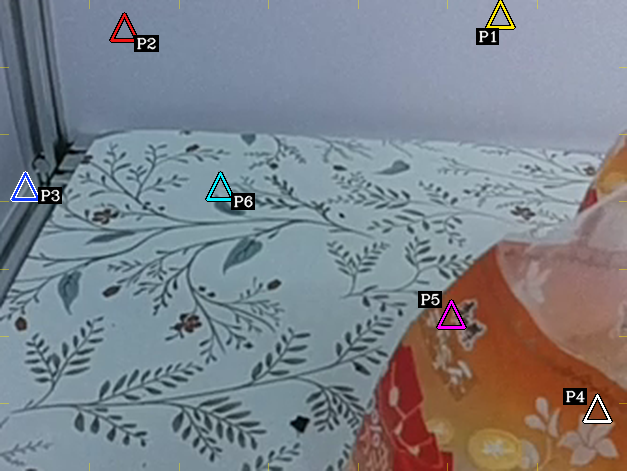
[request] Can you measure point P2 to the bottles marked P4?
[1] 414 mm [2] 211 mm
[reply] [1] 414 mm
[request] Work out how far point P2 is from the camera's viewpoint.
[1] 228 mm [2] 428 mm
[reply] [2] 428 mm
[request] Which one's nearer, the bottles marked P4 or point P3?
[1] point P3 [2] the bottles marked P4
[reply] [2] the bottles marked P4
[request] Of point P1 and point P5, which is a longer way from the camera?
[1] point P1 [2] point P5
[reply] [1] point P1
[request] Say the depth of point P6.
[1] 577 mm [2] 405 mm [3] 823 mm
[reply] [2] 405 mm
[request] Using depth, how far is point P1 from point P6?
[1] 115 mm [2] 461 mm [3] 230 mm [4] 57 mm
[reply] [3] 230 mm
